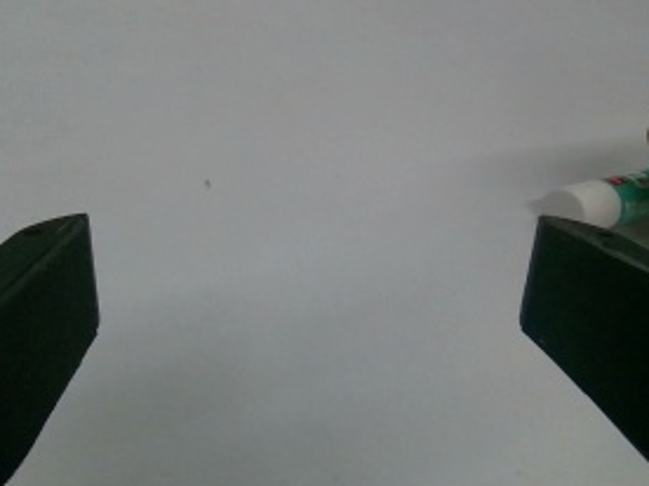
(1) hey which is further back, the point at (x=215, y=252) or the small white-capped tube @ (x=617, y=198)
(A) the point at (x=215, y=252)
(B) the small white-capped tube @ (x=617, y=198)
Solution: (B) the small white-capped tube @ (x=617, y=198)
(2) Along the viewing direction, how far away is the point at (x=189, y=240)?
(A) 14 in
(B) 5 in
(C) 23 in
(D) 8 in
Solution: (D) 8 in
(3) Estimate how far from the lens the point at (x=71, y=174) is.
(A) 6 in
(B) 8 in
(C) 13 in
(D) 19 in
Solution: (B) 8 in
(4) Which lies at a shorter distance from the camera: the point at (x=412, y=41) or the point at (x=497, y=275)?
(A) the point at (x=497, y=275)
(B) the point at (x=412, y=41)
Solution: (A) the point at (x=497, y=275)
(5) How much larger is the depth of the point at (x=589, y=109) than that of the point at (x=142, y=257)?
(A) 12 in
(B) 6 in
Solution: (B) 6 in
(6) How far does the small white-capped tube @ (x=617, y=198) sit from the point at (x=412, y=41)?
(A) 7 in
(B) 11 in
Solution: (A) 7 in
